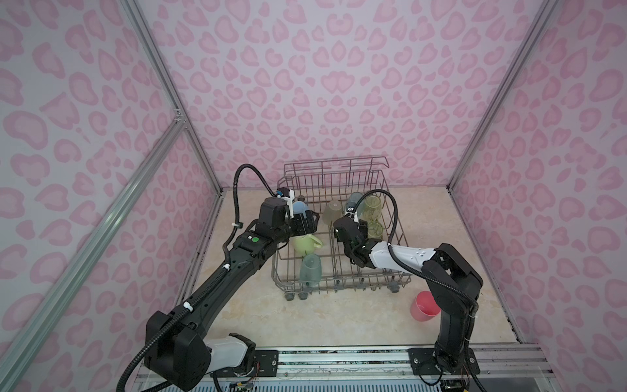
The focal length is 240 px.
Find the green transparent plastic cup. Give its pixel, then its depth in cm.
(372, 209), 100.5 cm
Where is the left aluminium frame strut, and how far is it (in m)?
(86, 260), 0.542 m
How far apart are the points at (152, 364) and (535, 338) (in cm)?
106.6
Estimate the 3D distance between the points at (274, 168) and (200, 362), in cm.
87.3
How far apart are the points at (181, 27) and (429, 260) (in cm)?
96.6
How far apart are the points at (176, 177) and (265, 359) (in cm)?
72.8
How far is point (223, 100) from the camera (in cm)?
92.3
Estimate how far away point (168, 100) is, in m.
0.88
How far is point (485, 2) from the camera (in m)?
0.72
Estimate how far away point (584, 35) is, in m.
0.64
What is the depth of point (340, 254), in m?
0.96
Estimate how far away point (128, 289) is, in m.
0.71
